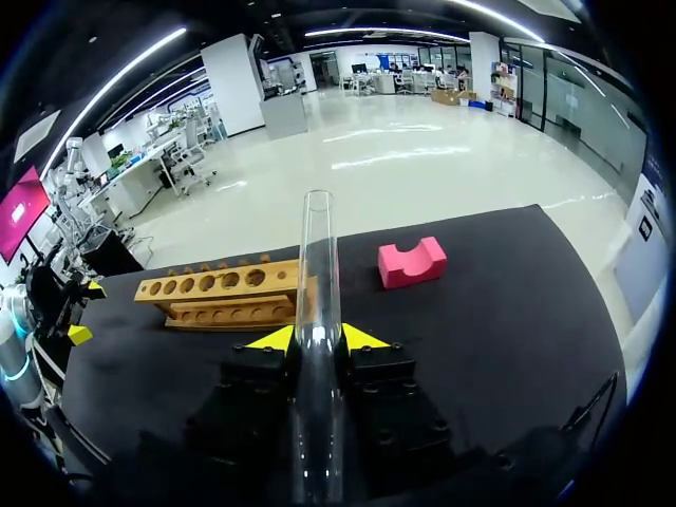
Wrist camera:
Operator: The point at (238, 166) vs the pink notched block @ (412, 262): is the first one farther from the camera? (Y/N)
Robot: Y
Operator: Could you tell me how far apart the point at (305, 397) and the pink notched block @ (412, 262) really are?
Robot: about 0.22 meters
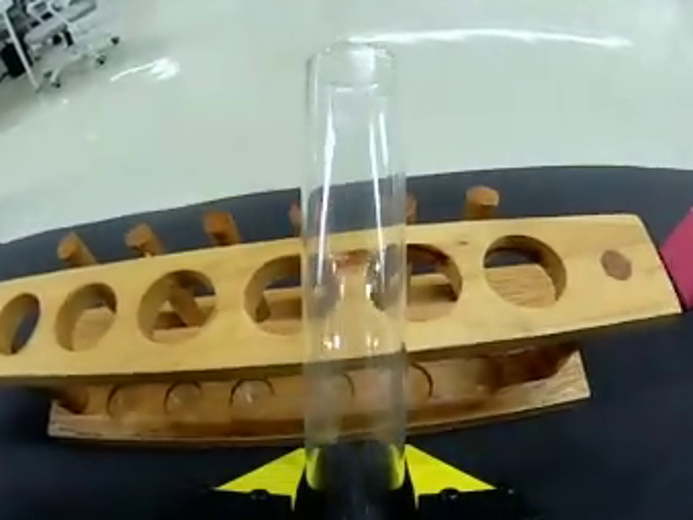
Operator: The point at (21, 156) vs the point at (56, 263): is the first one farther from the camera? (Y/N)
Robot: Y
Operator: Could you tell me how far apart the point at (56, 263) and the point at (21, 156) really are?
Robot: about 2.20 meters
